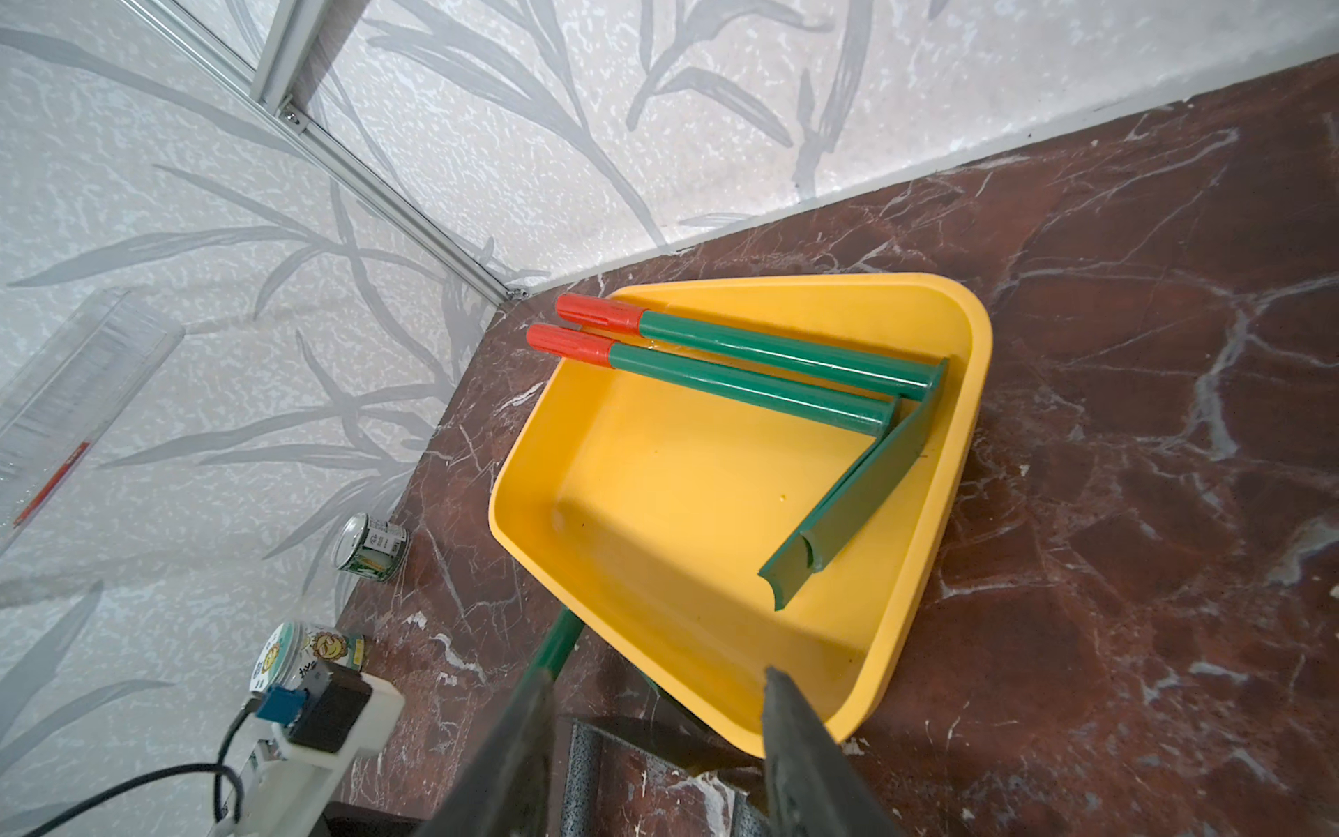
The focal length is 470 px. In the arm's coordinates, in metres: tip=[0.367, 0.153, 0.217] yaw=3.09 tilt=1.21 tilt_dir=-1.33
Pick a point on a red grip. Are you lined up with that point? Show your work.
Red grip: pixel (611, 315)
Going straight down, the gripper lands at: (915, 760)
Error right in the picture ≈ -0.140 m
Error up in the picture ≈ 0.309 m
Picture right, in the arm's axes = (cos(yaw), sin(yaw)) = (cos(3.09), sin(3.09)) = (-0.999, 0.052)
Picture up, in the arm's axes = (-sin(yaw), cos(yaw)) = (-0.052, -0.999)
Move = error right · picture right + error up · picture up = -0.140 · (-0.999, 0.052) + 0.309 · (-0.052, -0.999) = (0.124, -0.316) m
Target = tip + move = (0.367, 0.153) + (0.124, -0.316) = (0.491, -0.163) m
Length of the move = √(0.124² + (-0.316)²) = 0.339 m
Lined up (within 0.02 m)? 0.339 ≥ 0.02, so no
